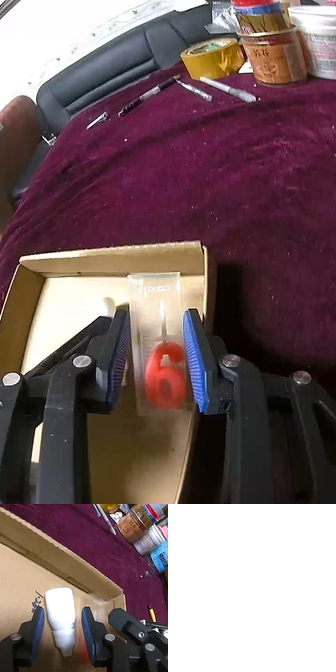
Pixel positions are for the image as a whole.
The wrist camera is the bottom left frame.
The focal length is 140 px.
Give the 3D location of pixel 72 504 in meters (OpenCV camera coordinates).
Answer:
(-0.019, -0.183, 0.262)

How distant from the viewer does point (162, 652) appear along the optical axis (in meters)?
0.07

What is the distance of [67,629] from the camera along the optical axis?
0.12m

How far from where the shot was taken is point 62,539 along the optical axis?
0.19 meters

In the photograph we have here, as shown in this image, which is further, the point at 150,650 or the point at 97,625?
the point at 97,625

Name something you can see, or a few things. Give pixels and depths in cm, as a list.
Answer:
- small white squeeze bottle (61, 615): 11.4 cm

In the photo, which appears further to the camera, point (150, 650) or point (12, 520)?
point (12, 520)

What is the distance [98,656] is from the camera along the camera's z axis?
0.07 m

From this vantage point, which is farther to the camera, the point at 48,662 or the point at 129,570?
the point at 129,570

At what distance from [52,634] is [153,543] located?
42.5 centimetres

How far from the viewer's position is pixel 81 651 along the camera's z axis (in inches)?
5.46

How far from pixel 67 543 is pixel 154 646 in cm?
17.3

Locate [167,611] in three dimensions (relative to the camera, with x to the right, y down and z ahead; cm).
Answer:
(32.1, 9.6, 45.1)

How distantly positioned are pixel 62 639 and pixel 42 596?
4.6cm

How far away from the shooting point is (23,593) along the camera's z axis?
0.387 ft

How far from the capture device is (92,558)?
0.22 metres

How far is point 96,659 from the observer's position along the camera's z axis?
68 mm

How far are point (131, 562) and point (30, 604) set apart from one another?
11.91 inches
